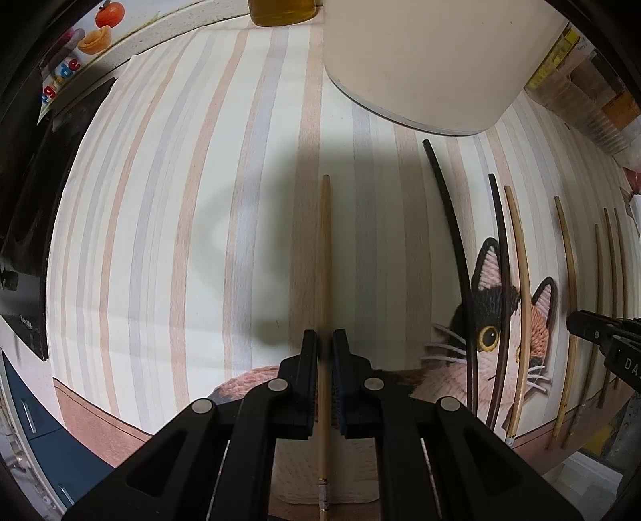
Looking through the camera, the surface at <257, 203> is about 14.1 cm away.
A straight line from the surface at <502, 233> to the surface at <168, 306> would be 22.6 cm long.
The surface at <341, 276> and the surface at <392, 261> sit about 2.9 cm from each other.
